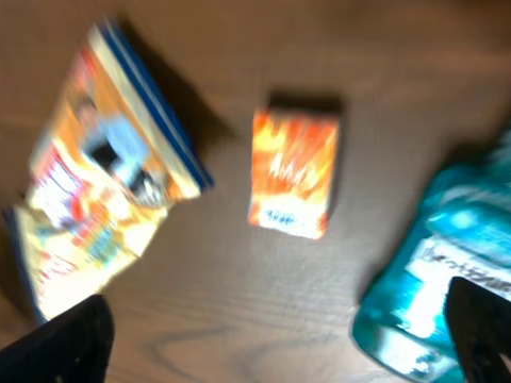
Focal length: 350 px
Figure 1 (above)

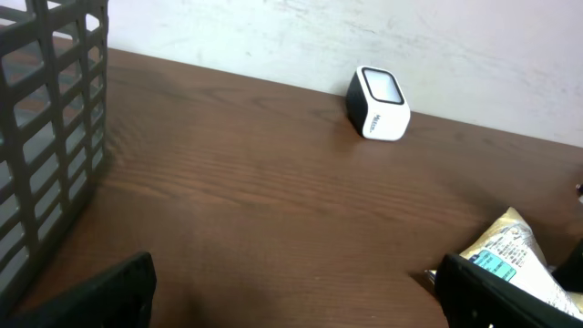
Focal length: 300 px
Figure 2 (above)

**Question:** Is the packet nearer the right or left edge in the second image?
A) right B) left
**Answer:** A

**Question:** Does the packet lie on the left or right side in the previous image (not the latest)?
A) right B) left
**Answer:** B

